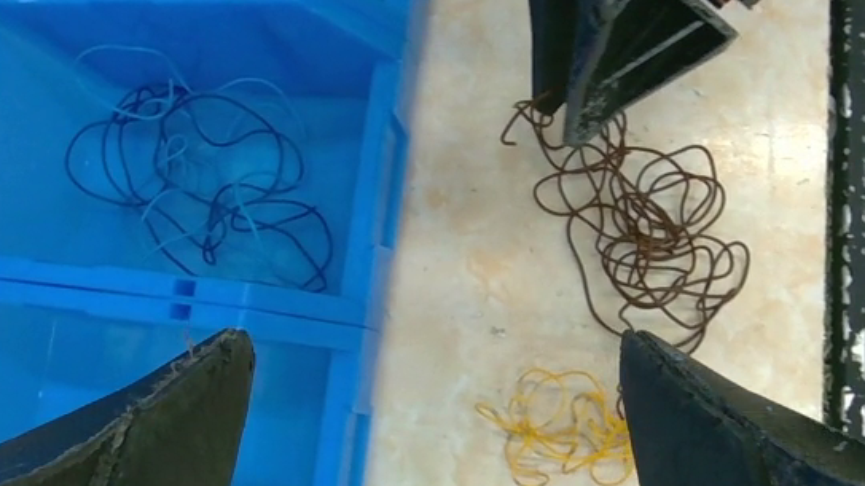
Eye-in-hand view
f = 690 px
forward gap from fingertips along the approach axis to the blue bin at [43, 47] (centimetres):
26.7
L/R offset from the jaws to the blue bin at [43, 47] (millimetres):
225 to the left
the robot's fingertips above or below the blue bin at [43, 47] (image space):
below
